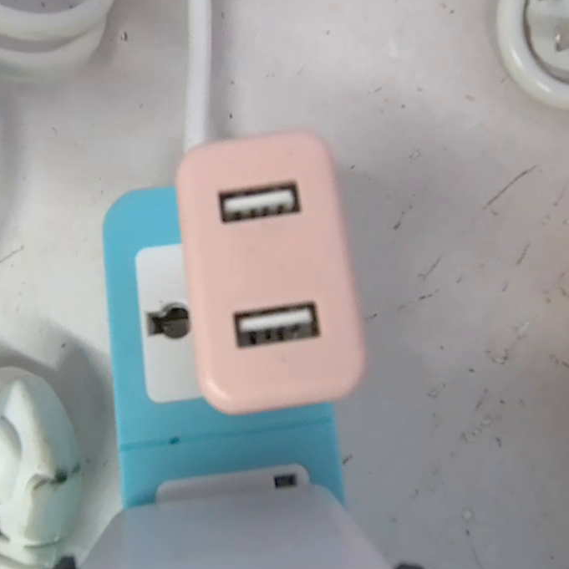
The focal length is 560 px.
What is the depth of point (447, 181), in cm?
16.8
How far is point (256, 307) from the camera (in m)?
0.089
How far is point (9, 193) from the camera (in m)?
0.181
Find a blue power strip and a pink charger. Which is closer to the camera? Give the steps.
Blue power strip: at (181, 439), depth ≈ 12.5 cm
Pink charger: at (276, 317), depth ≈ 8.9 cm
Compare the depths: 8.9 < 12.5
Closer: pink charger
